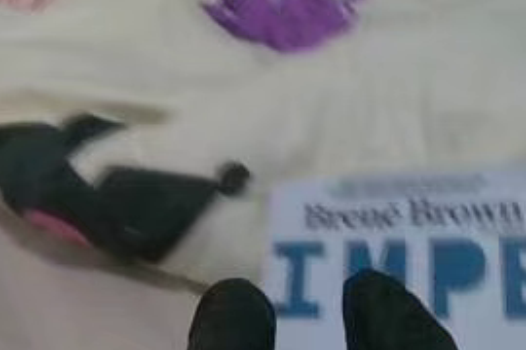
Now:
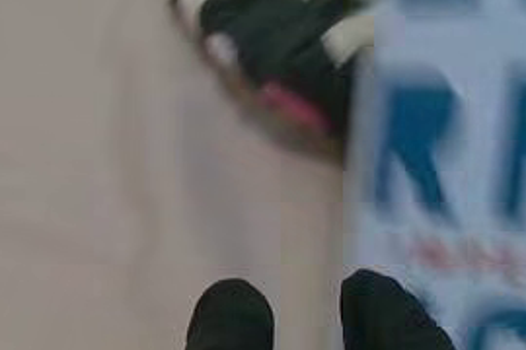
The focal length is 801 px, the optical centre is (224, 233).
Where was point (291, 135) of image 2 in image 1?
[63, 250]
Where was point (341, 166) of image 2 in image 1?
[111, 270]
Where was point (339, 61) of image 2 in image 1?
[91, 179]
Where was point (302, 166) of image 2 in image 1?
[77, 276]
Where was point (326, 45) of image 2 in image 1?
[77, 169]
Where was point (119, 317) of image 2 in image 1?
out of view
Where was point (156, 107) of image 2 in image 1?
out of view
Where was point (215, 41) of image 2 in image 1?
out of view
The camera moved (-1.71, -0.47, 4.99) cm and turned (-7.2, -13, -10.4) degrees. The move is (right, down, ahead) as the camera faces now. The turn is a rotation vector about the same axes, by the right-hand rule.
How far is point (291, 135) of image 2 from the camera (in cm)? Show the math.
Match in image 1: (63, 250)
Lens distortion: small
Without the rotation = (63, 250) rotated by (7.2, 13, 10.4) degrees = (254, 137)
Parallax in x = 254 - 291 = -37 px
Pixels from centre = 254 - 224 = 30 px
Depth = (focal length * move right - pixels from centre * move ahead) / parallax = (801 * (-1.71) - 30 * 4.99) / (-37) = (-1369.71 - 149.7) / (-37) = -1519.41 / (-37) = 41.1 cm
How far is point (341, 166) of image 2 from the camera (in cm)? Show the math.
Match in image 1: (111, 270)
Lens distortion: small
Without the rotation = (111, 270) rotated by (7.2, 13, 10.4) degrees = (297, 165)
Parallax in x = 297 - 341 = -44 px
Pixels from centre = 297 - 224 = 73 px
Depth = (focal length * move right - pixels from centre * move ahead) / parallax = (801 * (-1.71) - 73 * 4.99) / (-44) = (-1369.71 - 364.27) / (-44) = -1733.98 / (-44) = 39.4 cm
